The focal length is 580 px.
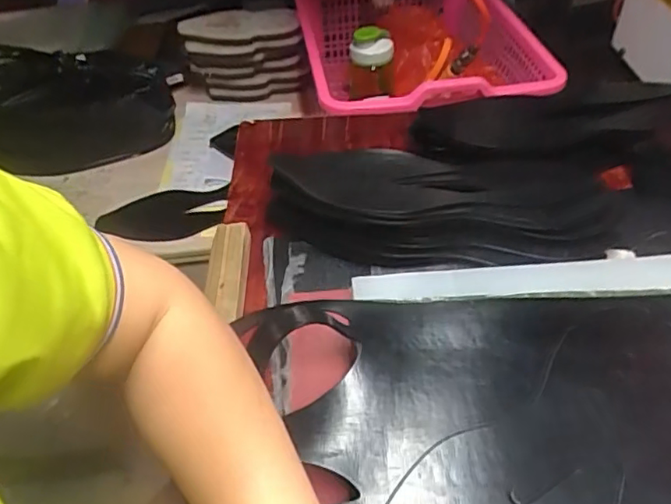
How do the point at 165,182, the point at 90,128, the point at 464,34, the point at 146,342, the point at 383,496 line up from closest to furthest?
1. the point at 146,342
2. the point at 383,496
3. the point at 464,34
4. the point at 165,182
5. the point at 90,128

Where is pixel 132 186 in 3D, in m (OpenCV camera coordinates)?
(-0.354, -0.115, 1.005)

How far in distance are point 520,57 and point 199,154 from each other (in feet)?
1.86

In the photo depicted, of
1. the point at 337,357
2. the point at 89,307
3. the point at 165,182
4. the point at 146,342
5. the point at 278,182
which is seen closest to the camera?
the point at 89,307

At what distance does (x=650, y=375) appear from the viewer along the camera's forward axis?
1.339 ft

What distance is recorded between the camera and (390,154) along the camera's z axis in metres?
0.58

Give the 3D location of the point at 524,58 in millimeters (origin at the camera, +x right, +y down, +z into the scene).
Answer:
(287, -292, 874)

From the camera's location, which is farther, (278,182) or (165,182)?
(165,182)

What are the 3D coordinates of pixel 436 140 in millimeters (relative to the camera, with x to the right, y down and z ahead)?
(109, -122, 628)

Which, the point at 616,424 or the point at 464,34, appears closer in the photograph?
the point at 616,424

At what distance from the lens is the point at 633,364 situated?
0.42 metres

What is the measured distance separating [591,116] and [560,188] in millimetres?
159

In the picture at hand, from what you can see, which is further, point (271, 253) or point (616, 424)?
point (271, 253)

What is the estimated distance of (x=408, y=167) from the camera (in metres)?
0.57

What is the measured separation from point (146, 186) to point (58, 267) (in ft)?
2.59

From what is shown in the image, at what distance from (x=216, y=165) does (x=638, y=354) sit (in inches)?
30.25

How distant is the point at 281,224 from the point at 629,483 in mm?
384

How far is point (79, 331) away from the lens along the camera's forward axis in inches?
9.66

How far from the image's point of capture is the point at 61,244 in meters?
0.26

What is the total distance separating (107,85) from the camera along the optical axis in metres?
1.02

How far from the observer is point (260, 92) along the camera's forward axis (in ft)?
3.76

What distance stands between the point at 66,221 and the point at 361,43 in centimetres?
63.0

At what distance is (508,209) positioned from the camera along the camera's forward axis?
1.768 feet
